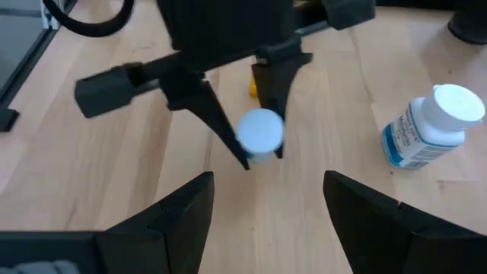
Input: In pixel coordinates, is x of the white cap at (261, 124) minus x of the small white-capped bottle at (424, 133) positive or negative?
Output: negative
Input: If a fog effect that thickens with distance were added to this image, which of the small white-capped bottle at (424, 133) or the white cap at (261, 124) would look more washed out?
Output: the small white-capped bottle
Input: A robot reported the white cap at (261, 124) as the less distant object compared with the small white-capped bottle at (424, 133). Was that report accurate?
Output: yes
